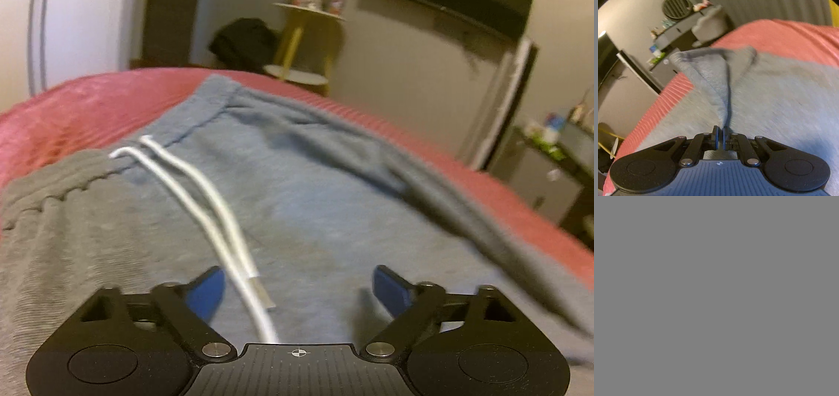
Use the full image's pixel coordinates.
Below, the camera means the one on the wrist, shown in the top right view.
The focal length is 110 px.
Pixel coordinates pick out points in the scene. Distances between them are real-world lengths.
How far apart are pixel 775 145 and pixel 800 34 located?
30.3 centimetres

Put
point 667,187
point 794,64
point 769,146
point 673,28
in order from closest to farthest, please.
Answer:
point 667,187, point 769,146, point 794,64, point 673,28

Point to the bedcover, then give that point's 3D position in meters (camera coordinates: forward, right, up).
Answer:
(786, 34), at (0.228, 0.180, 0.186)

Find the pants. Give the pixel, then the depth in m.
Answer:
(771,93), 0.158 m

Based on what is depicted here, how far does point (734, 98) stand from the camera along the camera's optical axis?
0.187m

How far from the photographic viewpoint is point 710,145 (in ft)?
0.300

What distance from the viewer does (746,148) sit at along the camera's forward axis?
71mm

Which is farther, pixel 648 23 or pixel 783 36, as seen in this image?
pixel 648 23

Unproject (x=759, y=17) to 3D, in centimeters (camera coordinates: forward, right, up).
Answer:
(84.7, 39.6, 86.6)

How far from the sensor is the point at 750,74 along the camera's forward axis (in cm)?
19.9

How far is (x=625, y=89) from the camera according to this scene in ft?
3.836

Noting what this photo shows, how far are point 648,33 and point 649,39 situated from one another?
7.3cm

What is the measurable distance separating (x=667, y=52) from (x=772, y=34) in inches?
43.97

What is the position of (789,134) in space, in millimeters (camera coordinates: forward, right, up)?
(115, 84, -38)

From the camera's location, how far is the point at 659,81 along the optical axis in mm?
1040

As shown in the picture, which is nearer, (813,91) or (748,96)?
(813,91)

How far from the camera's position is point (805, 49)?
0.546ft

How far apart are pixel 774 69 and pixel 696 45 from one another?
44.42 inches

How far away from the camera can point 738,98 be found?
185 mm
